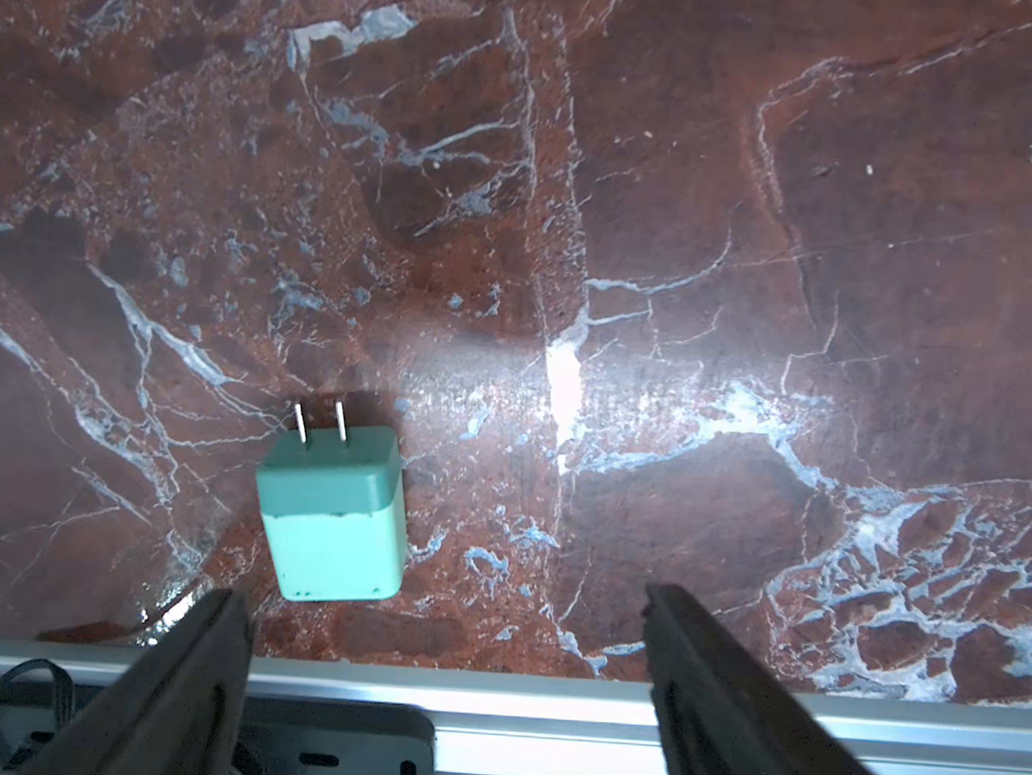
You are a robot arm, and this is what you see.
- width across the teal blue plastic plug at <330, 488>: 4.2 cm.
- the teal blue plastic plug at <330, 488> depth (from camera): 15.3 cm.
